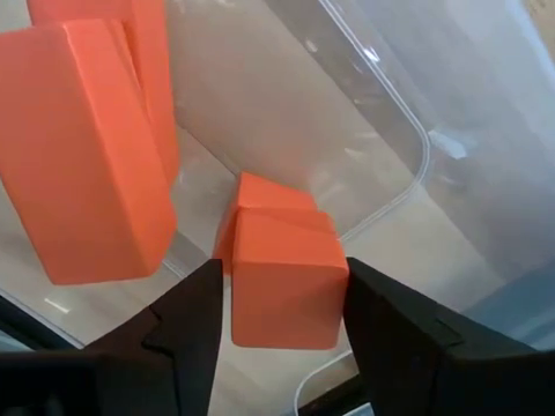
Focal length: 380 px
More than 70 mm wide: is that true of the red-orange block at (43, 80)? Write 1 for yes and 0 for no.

0

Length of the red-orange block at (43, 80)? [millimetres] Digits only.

59

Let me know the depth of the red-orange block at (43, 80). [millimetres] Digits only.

74

